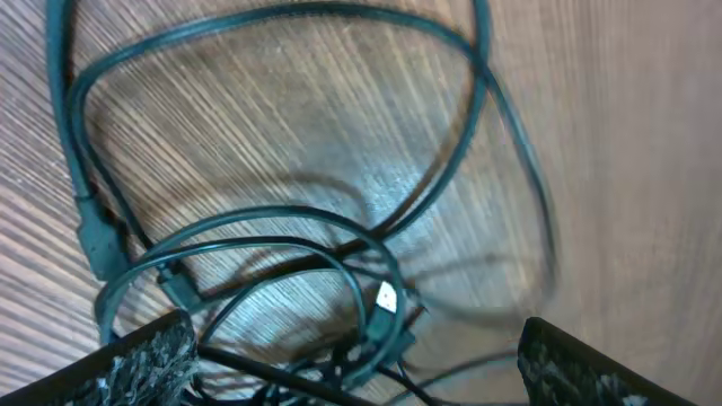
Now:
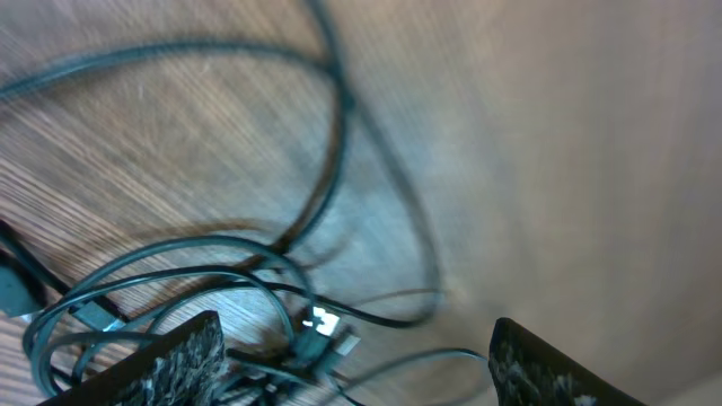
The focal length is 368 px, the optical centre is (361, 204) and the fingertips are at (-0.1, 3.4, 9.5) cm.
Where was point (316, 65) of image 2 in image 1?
[457, 38]
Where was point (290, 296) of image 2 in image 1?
[374, 286]
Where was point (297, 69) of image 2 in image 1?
[437, 39]
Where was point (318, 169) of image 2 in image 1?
[433, 153]
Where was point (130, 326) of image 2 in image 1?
[206, 306]
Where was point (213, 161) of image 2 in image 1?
[330, 130]
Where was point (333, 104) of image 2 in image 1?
[467, 79]
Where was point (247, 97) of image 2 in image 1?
[380, 64]
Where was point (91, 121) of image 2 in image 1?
[226, 77]
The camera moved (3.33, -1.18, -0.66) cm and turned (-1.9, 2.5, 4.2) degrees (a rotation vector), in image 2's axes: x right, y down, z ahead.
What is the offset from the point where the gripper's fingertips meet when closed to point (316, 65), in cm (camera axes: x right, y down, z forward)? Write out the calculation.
Same point in image 1: (457, 38)
Lens distortion: small
Without the rotation = (457, 38) rotated by (1.9, -2.5, -4.2) degrees = (429, 19)
Disparity in x = 429 - 316 = 113 px
Pixels from centre = 429 - 361 = 68 px
Depth = (focal length * move right - pixels from centre * move ahead) / disparity = (368 * 3.33 - 68 * (-0.66)) / 113 = (1225.44 - (-44.88)) / 113 = 1270.32 / 113 = 11.2 cm
Right of the camera = (x - centre x) * depth / focal length = (316 - 361) * 11.2 / 368 = -1.4 cm
Down from the camera = (y - centre y) * depth / focal length = (65 - 204) * 11.2 / 368 = -4.2 cm
From the fingertips = (right, down, depth) - fingertips = (-1.4, -4.2, 11.2) - (-0.1, 3.4, 9.5) = (-1.3, -7.6, 1.7) cm
Is that point where the fingertips would close? no
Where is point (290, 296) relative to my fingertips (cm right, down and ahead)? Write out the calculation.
Same point in image 1: (374, 286)
Lens distortion: small
Without the rotation = (374, 286) rotated by (1.9, -2.5, -4.2) degrees = (363, 273)
Disparity in x = 363 - 290 = 73 px
Pixels from centre = 363 - 361 = 2 px
Depth = (focal length * move right - pixels from centre * move ahead) / disparity = (368 * 3.33 - 2 * (-0.66)) / 73 = (1225.44 - (-1.32)) / 73 = 1226.76 / 73 = 16.8 cm
Right of the camera = (x - centre x) * depth / focal length = (290 - 361) * 16.8 / 368 = -3.2 cm
Down from the camera = (y - centre y) * depth / focal length = (296 - 204) * 16.8 / 368 = 4.2 cm
From the fingertips = (right, down, depth) - fingertips = (-3.2, 4.2, 16.8) - (-0.1, 3.4, 9.5) = (-3.1, 0.8, 7.3) cm
Is that point where the fingertips would close? no
